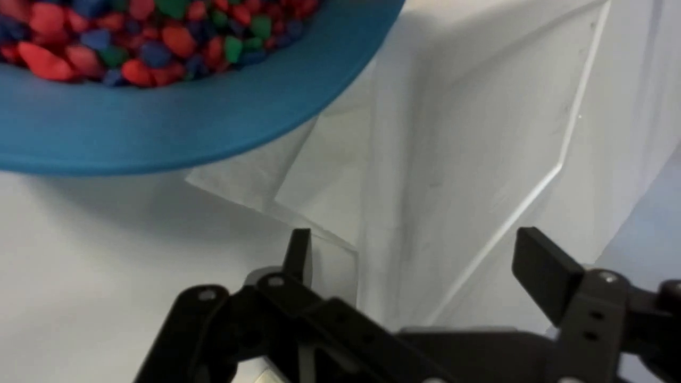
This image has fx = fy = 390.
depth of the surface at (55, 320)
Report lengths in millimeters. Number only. 138
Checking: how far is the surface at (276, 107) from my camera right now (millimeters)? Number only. 108
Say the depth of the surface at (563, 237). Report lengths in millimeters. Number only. 519
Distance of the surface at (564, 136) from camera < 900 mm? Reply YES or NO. YES
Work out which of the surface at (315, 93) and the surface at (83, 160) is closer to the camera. surface at (83, 160)
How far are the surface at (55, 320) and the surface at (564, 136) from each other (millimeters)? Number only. 432
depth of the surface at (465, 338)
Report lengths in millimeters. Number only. 94
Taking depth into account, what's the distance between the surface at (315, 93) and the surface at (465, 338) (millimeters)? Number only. 75
